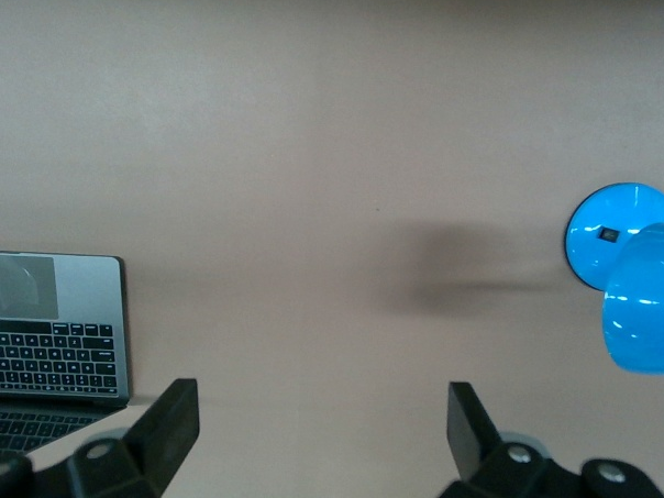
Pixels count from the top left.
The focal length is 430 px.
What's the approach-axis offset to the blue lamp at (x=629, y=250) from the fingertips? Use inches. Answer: Estimated 6.1 in.
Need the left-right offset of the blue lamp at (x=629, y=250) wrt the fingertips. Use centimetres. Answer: I'd say 21.8 cm to the right.
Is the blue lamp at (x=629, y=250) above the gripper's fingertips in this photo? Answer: Yes.
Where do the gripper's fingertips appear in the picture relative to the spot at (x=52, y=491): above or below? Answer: In the picture, the gripper's fingertips are above the spot at (x=52, y=491).
